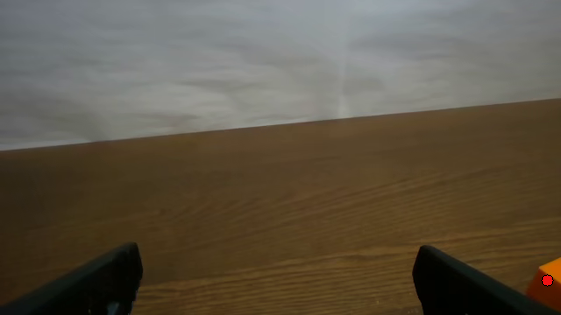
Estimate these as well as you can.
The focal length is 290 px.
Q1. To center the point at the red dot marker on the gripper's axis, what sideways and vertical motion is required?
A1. The sideways and vertical offset from the gripper's axis to the point at the red dot marker is 19.8 cm to the right and 10.1 cm down.

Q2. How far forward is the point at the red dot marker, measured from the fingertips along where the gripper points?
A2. The fingertips would draw even with the point at the red dot marker after a forward move of 9.0 cm.

